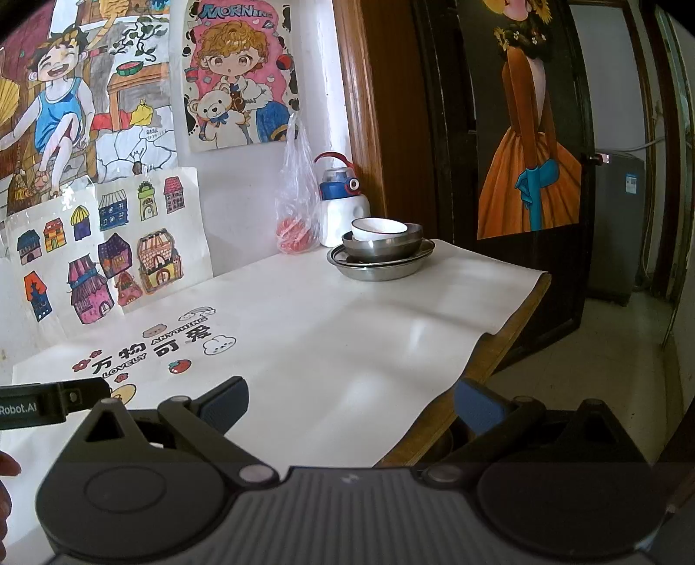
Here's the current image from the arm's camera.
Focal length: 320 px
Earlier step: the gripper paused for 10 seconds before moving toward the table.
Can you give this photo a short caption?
Gripper facing a table in a decorated room
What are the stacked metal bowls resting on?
They are resting on the table with the white cover.
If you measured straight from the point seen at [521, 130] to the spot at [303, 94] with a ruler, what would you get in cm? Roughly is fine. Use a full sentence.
The segment joining the point seen at [521, 130] and the spot at [303, 94] has a length of 68 cm.
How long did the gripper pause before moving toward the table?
10 seconds
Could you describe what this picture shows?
A gripper faces a white-covered table holding stacked bowls, a bottle and a plastic bag, with colorful drawings on the wall and a painted woman on a dark door.
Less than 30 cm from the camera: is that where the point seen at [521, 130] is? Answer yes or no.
No.
